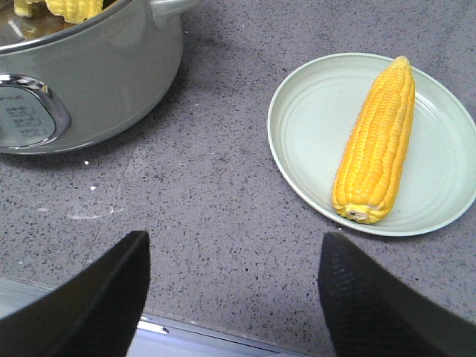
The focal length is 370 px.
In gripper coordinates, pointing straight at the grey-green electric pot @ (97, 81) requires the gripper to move up.
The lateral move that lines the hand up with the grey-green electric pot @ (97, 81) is 10.1 cm to the left.
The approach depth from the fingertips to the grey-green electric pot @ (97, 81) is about 17.3 cm.
